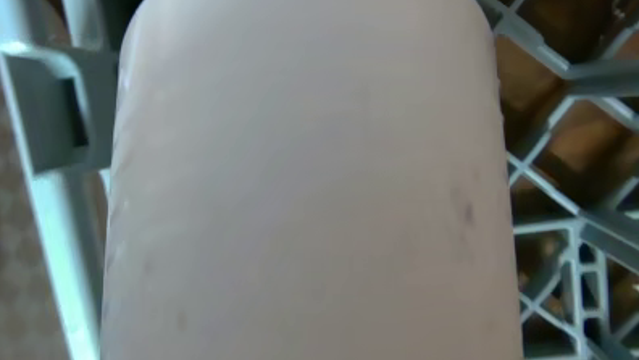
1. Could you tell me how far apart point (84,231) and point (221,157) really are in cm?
8.9
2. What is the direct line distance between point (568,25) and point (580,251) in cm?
8.4
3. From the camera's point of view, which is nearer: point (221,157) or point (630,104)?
point (221,157)
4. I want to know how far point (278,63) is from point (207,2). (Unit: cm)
1.5
